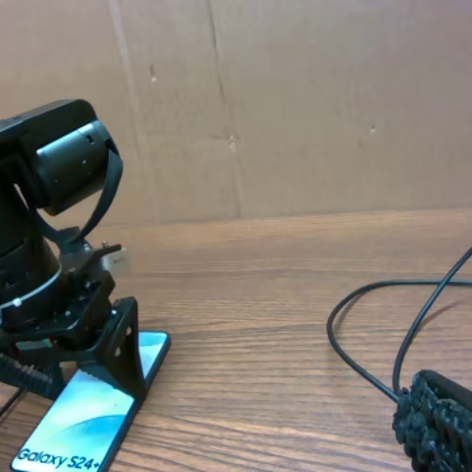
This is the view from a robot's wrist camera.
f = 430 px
closer to TCP (the white strip seen at column 19, row 300/the phone): The white strip
